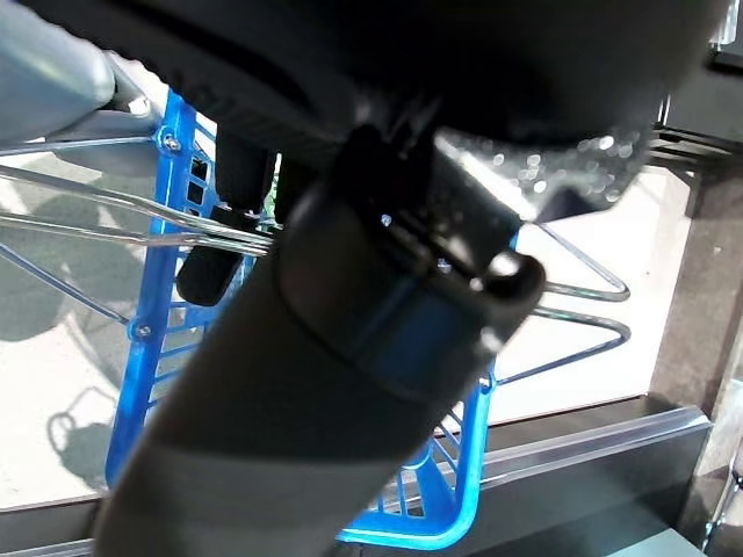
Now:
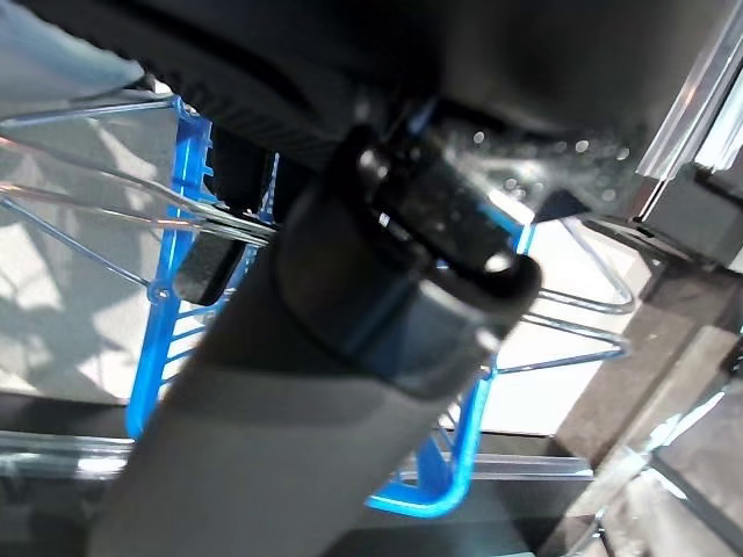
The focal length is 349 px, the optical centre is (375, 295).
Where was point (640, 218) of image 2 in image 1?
[660, 123]
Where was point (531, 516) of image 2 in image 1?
[657, 488]
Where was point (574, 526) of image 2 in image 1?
[707, 485]
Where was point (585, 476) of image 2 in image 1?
[701, 424]
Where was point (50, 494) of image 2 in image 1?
out of view
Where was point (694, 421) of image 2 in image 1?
out of view
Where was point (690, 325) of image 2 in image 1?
out of view
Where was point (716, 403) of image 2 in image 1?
out of view
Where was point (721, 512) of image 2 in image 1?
out of view
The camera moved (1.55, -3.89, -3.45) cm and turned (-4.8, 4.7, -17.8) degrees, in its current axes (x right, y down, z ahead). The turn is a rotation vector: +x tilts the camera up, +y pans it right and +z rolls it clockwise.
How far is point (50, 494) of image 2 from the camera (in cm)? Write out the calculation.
In image 1: out of view, so can't triangulate
Estimated depth ≈ 45.5 cm
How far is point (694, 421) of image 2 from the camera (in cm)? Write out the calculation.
In image 1: out of view, so can't triangulate
Estimated depth ≈ 88.9 cm
